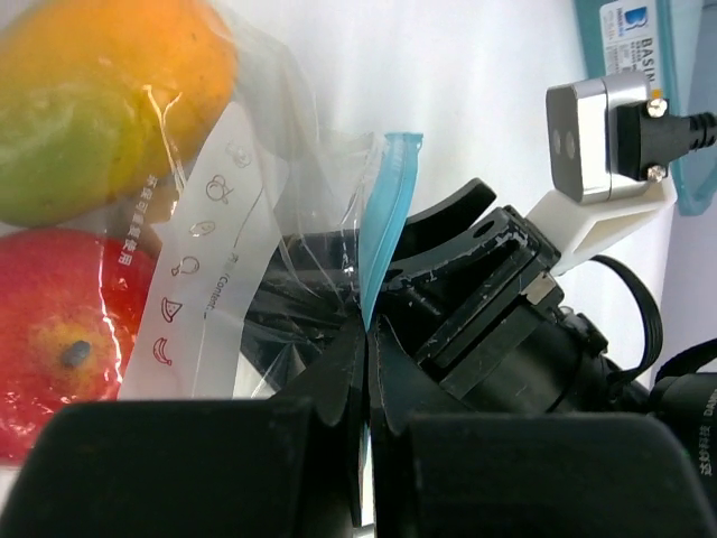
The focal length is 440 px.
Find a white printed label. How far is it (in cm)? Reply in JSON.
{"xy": [629, 22], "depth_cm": 39.1}
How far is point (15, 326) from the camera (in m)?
0.163
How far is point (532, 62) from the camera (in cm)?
38.8
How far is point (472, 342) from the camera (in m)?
0.145
